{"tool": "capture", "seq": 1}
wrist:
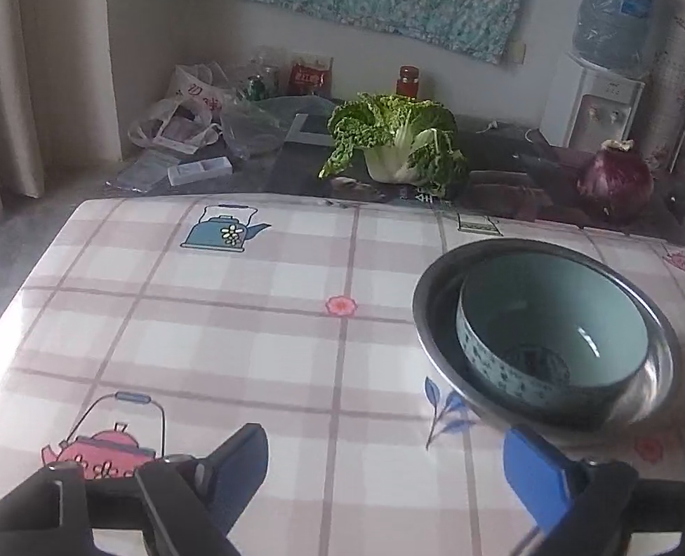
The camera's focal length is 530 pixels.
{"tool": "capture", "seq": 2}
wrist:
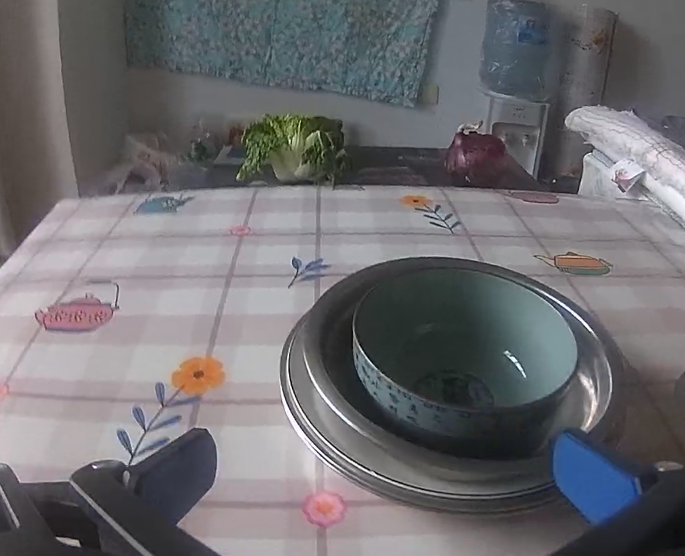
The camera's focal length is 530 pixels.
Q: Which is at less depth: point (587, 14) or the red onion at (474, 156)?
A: Should be the red onion at (474, 156).
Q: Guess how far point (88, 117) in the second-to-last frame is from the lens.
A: Depth: 4.7 feet.
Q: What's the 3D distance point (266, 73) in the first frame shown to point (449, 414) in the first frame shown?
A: Around 5.8 feet.
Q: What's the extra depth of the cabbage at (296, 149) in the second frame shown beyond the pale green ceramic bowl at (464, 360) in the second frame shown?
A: By about 1.4 feet.
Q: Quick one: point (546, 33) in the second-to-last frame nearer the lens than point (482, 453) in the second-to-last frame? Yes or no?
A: no
